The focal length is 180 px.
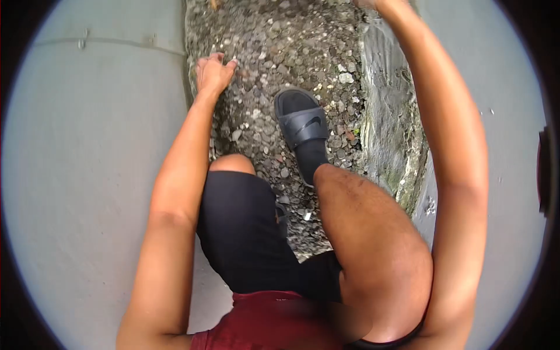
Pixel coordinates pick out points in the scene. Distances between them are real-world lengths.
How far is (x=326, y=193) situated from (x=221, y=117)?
0.345 meters

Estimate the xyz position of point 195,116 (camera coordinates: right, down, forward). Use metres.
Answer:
(-0.134, -0.091, 0.266)

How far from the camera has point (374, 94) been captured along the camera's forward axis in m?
0.381

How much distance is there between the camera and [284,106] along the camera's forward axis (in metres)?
0.433

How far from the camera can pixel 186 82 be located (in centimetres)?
38.2

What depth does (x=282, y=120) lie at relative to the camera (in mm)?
425

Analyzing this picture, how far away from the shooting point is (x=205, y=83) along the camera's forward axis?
0.971 ft

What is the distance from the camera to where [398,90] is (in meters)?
0.277

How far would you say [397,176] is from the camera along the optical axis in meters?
0.347

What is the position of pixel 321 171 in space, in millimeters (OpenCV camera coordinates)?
(94, 0, 361)

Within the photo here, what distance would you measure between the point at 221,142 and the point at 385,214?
0.445m

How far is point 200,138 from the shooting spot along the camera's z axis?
0.261m

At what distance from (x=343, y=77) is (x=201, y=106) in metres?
0.355

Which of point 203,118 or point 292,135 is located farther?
point 292,135

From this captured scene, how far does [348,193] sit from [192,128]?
260mm

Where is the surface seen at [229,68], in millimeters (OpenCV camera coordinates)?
(-96, -213, 318)

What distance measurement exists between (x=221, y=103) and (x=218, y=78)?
0.161 m

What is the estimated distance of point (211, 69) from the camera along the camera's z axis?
298mm

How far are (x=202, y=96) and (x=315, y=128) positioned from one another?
0.871 ft
